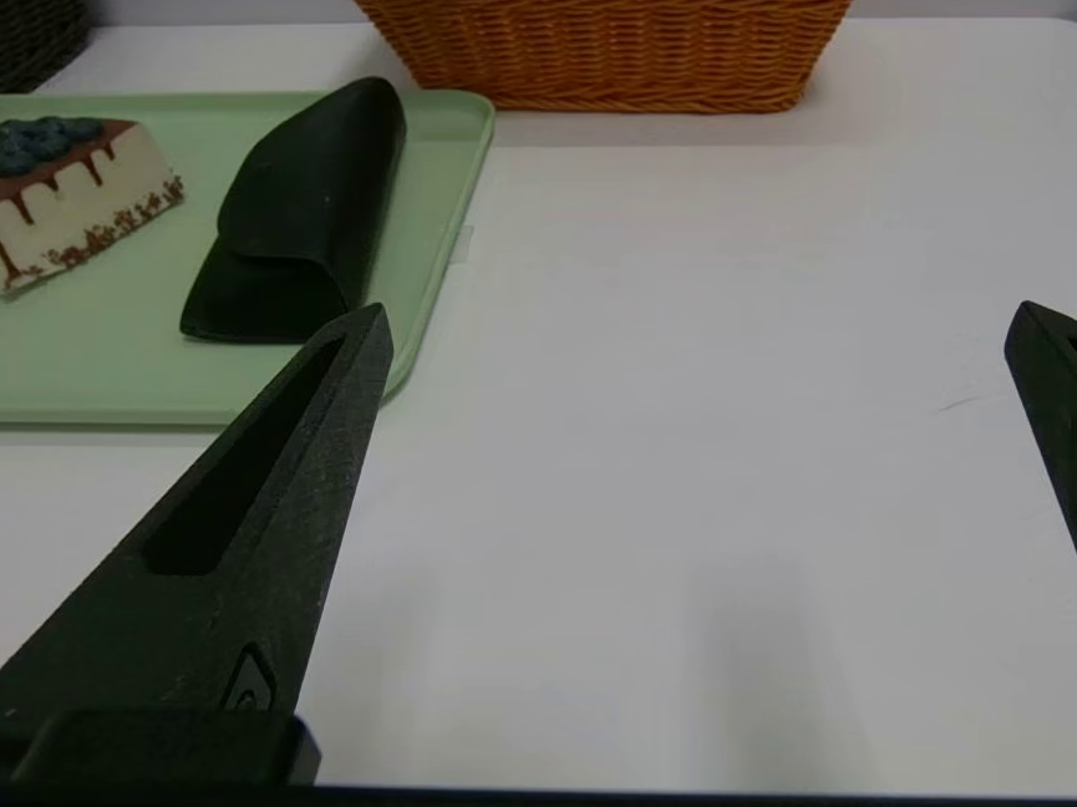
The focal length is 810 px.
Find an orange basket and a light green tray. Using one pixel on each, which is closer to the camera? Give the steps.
Orange basket: pixel (616, 11), depth ≈ 41.4 cm
Light green tray: pixel (69, 354), depth ≈ 31.2 cm
Compare the depths: 31.2 < 41.4
Closer to the camera: light green tray
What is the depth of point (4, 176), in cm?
33.2
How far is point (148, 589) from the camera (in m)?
0.070
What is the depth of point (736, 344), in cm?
31.3
